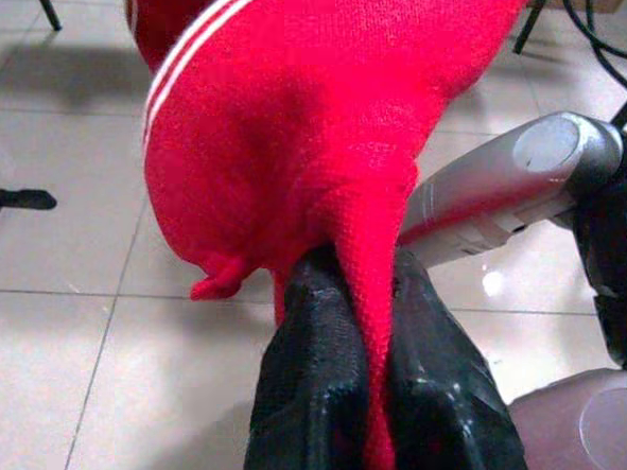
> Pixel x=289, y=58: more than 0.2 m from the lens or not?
no
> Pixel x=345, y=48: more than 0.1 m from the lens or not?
no
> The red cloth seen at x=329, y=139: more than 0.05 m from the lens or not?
yes
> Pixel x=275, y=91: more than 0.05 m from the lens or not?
yes
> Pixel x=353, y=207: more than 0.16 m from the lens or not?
no
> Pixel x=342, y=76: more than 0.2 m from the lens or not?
no
